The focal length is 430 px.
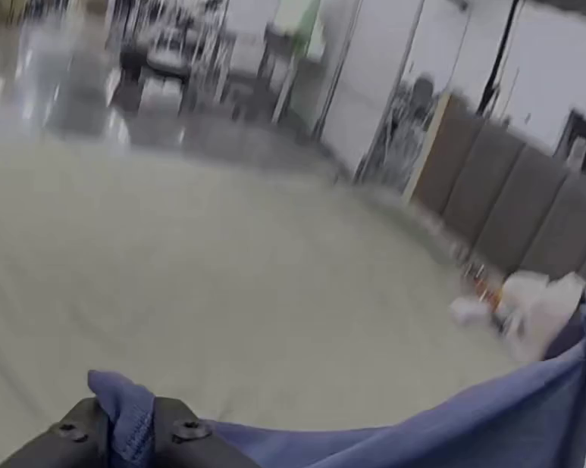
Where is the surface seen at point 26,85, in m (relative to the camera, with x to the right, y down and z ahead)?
(-2.100, -1.245, 2.873)

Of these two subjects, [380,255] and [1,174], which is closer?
[1,174]

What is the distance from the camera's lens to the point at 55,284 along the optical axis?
50.2 cm

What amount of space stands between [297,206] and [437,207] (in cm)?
54.1

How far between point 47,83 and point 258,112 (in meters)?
2.087

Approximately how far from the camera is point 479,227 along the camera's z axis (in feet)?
3.965

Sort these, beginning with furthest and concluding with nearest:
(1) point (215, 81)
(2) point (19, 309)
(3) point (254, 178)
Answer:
(1) point (215, 81)
(3) point (254, 178)
(2) point (19, 309)

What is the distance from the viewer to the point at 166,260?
2.143 feet

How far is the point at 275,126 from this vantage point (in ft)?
13.273

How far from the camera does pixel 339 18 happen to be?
367.7 centimetres

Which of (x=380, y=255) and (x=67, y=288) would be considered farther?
(x=380, y=255)

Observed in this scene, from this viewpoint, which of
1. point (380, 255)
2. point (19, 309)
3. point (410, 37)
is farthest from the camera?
point (410, 37)

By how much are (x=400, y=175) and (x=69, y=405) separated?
4.004 m

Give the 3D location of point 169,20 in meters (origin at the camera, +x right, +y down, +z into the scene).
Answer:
(-1.059, -2.057, 3.660)

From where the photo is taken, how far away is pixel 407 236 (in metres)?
1.139

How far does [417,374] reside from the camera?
65.5 cm

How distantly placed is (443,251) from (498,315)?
26.0cm

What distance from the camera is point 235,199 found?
0.956 metres

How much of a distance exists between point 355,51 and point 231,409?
3456 millimetres

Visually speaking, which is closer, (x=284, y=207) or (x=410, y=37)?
(x=284, y=207)

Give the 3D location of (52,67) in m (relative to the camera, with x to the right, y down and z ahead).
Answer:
(-2.302, -1.709, 3.594)

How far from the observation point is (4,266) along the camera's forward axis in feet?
1.581

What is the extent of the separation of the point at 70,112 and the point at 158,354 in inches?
106.78
